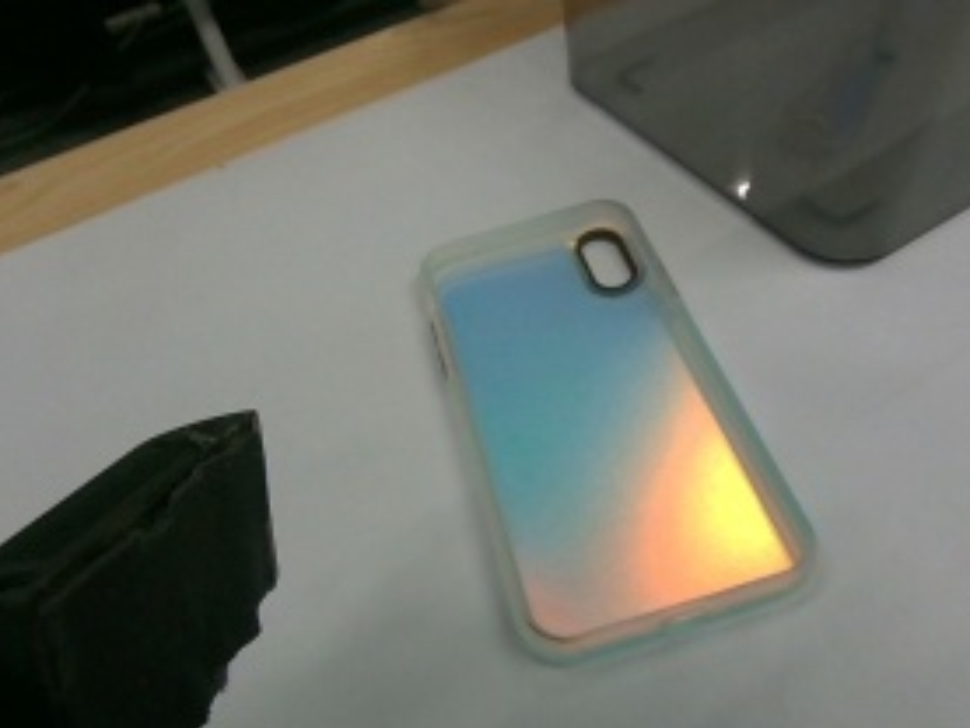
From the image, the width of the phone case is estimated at 3in.
